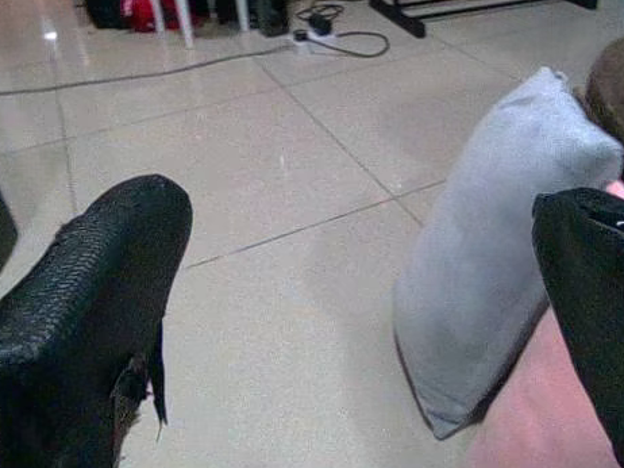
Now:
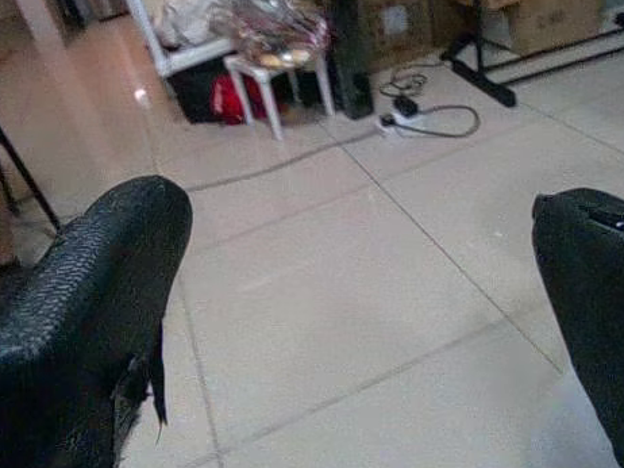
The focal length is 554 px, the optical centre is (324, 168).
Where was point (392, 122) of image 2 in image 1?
[305, 37]
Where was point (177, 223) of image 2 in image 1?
on the gripper
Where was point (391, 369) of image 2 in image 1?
[278, 235]
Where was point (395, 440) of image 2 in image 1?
[275, 291]
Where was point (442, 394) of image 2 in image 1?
[325, 255]
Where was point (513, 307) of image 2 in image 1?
[401, 191]
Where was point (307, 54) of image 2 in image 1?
out of view
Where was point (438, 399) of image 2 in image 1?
[321, 259]
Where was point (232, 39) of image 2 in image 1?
out of view
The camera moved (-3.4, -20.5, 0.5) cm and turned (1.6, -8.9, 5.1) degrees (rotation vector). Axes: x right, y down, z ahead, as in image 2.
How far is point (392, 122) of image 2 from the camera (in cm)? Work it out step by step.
In image 1: (305, 37)
Lens distortion: small
Without the rotation = (305, 37) rotated by (-1.6, 8.9, -5.1) degrees = (380, 51)
Disparity in y = 51 - 122 = -71 px
Pixels from centre = 51 - 168 = -117 px
Depth = (focal length * move down - pixels from centre * move ahead) / disparity = (554 * (-20.5) - (-117) * 0.5) / (-71) = (-11357 - (-58.5)) / (-71) = -11298.5 / (-71) = 159.1 cm
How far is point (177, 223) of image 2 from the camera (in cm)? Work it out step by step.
In image 1: it moves with the camera, so can't triangulate
Estimated depth: about 9.7 cm
